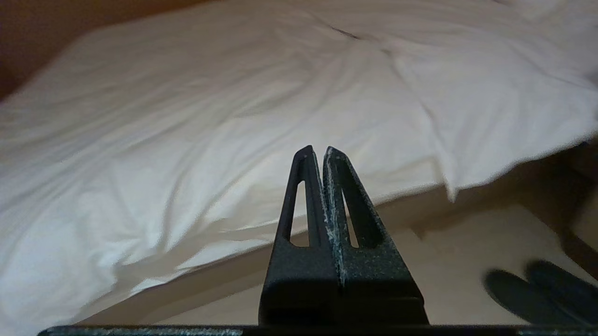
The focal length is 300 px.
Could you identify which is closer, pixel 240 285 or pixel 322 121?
pixel 322 121

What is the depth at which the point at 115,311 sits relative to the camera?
2.959ft

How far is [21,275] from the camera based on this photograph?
0.580m

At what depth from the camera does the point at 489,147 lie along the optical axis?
0.695 metres

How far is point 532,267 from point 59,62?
208.9 cm

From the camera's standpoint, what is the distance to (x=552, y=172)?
3.857 feet

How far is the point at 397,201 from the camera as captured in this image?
3.188 ft

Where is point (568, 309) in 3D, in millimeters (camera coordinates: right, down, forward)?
(744, 387, 829)

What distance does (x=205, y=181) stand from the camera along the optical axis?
627 millimetres

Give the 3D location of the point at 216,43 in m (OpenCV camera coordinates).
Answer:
(-0.330, -0.497, 1.179)

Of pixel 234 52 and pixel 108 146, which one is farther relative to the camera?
pixel 234 52

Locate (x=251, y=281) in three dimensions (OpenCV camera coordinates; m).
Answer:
(-0.171, 0.387, 1.039)

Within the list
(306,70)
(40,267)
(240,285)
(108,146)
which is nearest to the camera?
(40,267)

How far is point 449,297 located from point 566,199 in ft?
1.976

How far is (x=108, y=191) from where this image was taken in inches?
23.44

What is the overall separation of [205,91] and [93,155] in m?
0.312

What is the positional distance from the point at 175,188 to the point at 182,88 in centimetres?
38.8

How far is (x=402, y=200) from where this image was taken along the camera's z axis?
97.5 centimetres

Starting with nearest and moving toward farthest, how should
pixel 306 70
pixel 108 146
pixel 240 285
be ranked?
pixel 108 146 → pixel 306 70 → pixel 240 285

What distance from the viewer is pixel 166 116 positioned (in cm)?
74.0

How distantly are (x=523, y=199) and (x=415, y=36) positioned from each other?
0.799 metres

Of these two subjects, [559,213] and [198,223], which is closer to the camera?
[198,223]

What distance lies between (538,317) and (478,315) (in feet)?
0.484
